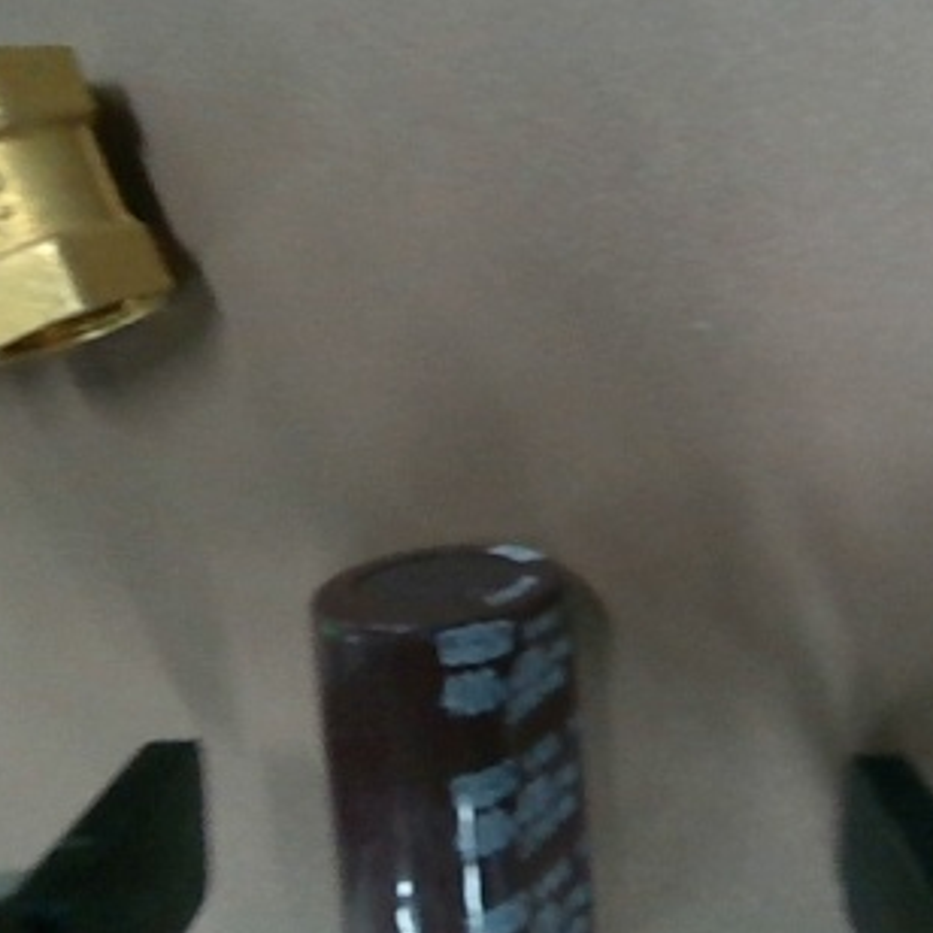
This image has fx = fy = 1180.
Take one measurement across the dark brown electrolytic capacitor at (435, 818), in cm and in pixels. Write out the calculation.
Actual span ≈ 3.0 cm
Edges: (335, 822), (586, 813)
Span in pixels = sqrt((586 - 335)^2 + (822 - 813)^2) = 251 px
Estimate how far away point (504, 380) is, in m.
0.148
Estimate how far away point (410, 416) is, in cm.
15.2
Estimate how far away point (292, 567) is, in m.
0.161
